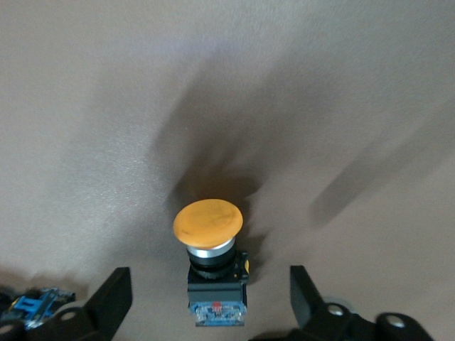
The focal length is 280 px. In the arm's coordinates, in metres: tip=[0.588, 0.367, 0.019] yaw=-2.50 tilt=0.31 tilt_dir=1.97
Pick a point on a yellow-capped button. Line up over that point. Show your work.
Yellow-capped button: pixel (207, 223)
Going straight down, the gripper lands at: (210, 271)
Offset right in the image: about 0.000 m
Offset up in the image: about 0.035 m
Image right, in the arm's axes = (cos(yaw), sin(yaw)) = (cos(-2.50), sin(-2.50)) = (-0.801, -0.598)
Image up, in the arm's axes = (-sin(yaw), cos(yaw)) = (0.598, -0.801)
Move = offset right * image right + offset up * image up = 0.000 * (-0.801, -0.598) + 0.035 * (0.598, -0.801) = (0.021, -0.028) m
Target = tip + move = (0.588, 0.367) + (0.021, -0.028) = (0.609, 0.339) m
Distance to move = sqrt(0.021^2 + (-0.028)^2) = 0.035 m
Lined up before the move (within 0.02 m)? 0.035 >= 0.02, so no
